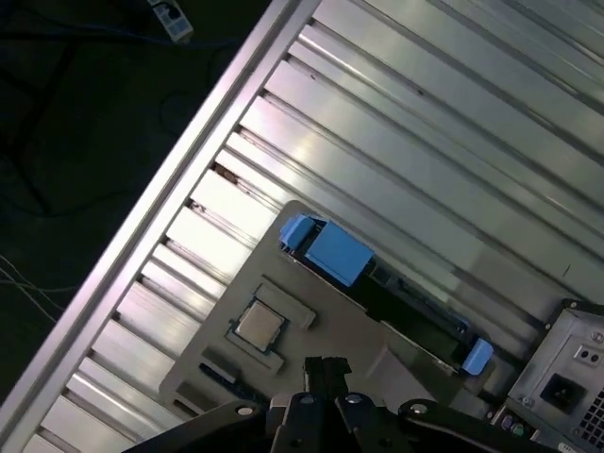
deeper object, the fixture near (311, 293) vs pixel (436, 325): fixture near (311, 293)
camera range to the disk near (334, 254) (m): 0.176
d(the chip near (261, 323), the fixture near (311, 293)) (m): 0.050
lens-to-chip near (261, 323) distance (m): 0.316
